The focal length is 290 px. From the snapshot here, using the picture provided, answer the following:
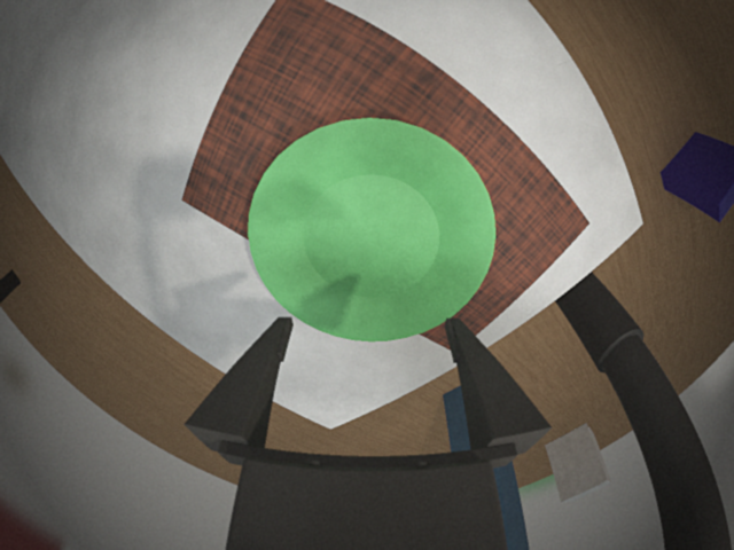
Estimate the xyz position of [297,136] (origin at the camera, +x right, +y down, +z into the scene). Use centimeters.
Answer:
(-5.1, -10.1, 18.9)

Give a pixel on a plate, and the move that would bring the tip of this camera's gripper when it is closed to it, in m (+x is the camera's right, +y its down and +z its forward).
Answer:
(372, 229), offset (0.003, -0.060, 0.079)

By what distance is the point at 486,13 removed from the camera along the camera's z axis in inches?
5.09

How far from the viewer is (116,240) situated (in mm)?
241

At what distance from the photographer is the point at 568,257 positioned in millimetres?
233

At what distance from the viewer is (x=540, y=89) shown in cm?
15.7

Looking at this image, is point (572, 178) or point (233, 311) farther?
point (233, 311)

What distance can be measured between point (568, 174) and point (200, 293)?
0.377 meters

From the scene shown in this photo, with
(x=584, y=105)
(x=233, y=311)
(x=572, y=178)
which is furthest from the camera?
(x=233, y=311)

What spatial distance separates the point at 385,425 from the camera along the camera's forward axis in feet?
5.449

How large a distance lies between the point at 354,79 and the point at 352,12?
0.053 m

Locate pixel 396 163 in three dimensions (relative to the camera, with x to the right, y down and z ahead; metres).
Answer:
(0.020, -0.078, 0.189)

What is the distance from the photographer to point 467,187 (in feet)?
0.619

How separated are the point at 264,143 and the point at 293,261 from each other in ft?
0.328

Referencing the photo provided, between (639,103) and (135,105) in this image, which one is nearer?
(135,105)

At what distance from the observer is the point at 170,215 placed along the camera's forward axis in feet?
0.740

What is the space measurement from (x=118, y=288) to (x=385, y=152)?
37.0 centimetres

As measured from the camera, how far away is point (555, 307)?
109.4 cm
